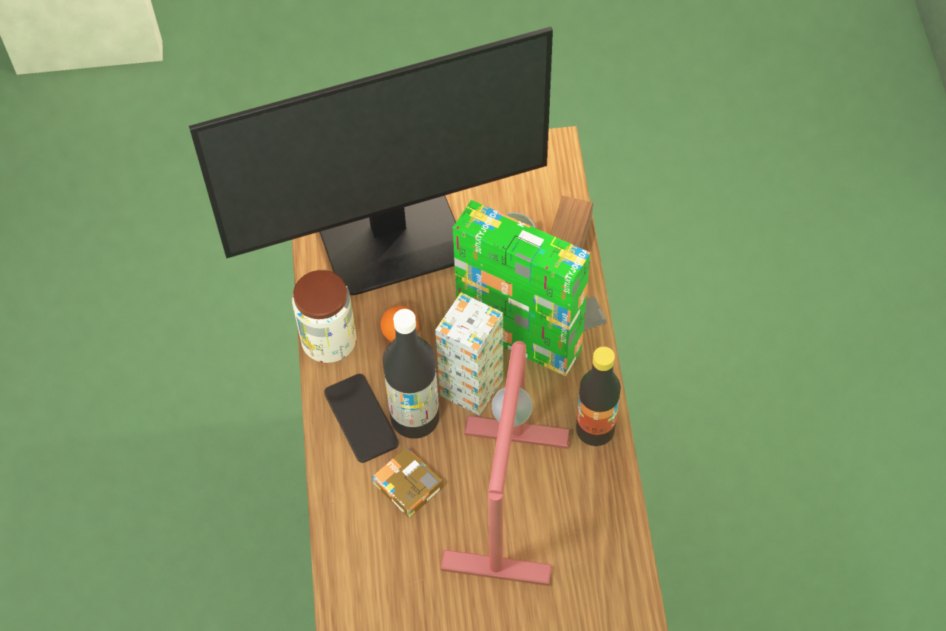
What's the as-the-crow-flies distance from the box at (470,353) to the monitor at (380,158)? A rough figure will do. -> 0.3 meters
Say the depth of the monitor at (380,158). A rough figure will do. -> 2.4 meters
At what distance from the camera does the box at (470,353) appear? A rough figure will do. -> 2.2 meters
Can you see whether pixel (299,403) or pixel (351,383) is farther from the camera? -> pixel (299,403)
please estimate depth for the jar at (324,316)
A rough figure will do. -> 2.3 meters
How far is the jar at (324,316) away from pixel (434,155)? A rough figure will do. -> 0.3 meters
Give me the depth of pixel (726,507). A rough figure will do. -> 3.1 meters
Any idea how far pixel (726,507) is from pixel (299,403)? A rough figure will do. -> 0.9 meters
